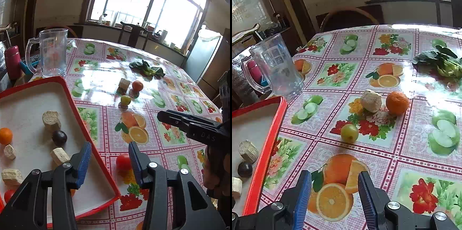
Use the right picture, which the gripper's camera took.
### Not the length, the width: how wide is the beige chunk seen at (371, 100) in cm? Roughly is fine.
4 centimeters

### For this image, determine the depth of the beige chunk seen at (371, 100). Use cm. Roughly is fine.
24 centimeters

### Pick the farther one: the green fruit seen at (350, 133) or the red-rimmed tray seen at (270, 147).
The red-rimmed tray

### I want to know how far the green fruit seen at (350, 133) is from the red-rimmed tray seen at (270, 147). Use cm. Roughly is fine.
13 centimeters

